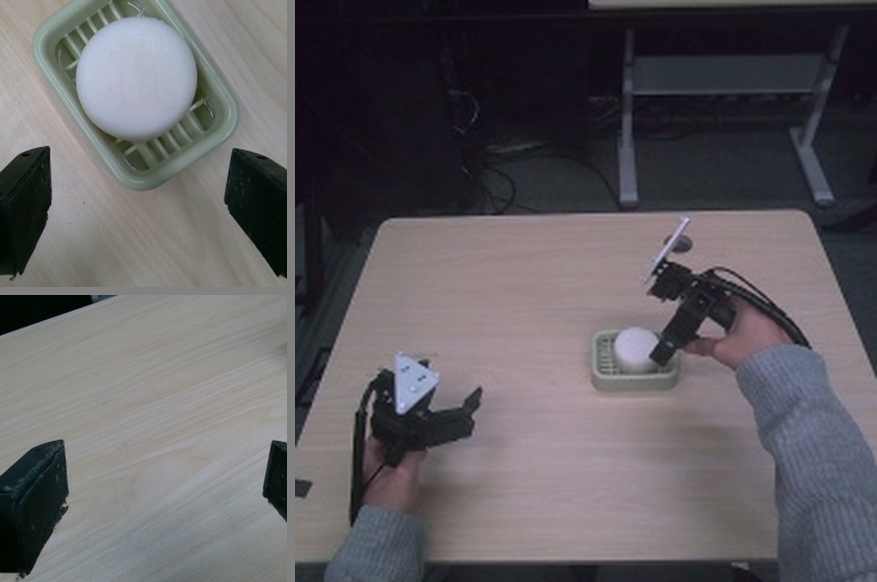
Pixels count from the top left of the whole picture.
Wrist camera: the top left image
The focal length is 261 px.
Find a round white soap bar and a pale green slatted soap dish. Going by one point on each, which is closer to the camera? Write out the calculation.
Round white soap bar: pixel (136, 76), depth ≈ 13.4 cm
Pale green slatted soap dish: pixel (217, 127), depth ≈ 15.5 cm
Comparison: 13.4 < 15.5
Closer: round white soap bar
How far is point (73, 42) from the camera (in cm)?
17.3
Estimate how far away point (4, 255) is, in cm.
6.9
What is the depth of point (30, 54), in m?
0.193
